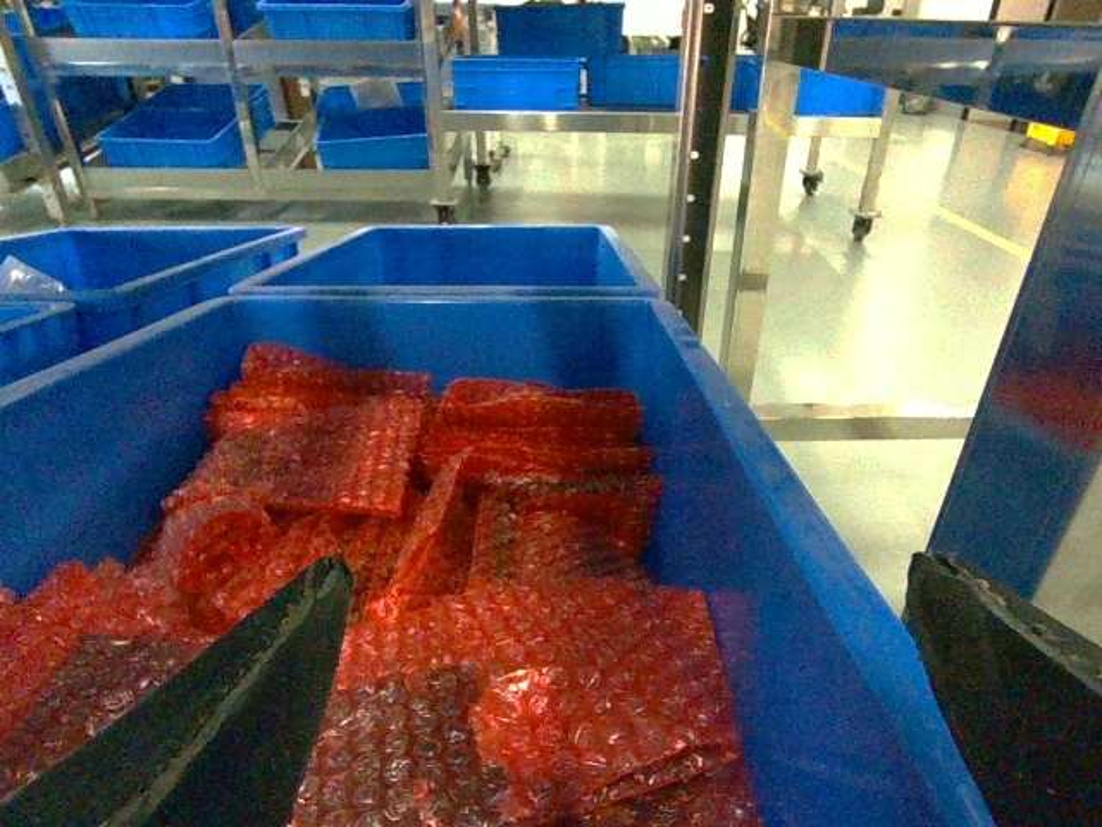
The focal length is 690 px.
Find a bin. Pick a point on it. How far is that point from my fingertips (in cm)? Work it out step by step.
Where the fingertips would meet: pixel (624, 581), depth ≈ 10.1 cm
Bin: pixel (384, 259), depth ≈ 95.1 cm
Ahead = object depth - fingertip depth = 95.1 - 10.1 = 85.0 cm
Right of the fingertips ≈ -25.5 cm
Down from the fingertips ≈ -25.2 cm
Straight-line distance = sqrt(ahead^2 + right^2 + down^2) = sqrt(85.0^2 + (-25.5)^2 + (-25.2)^2) = 92.3 cm
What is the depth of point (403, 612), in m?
0.288
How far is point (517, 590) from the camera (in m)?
0.297
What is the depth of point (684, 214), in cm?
78.2
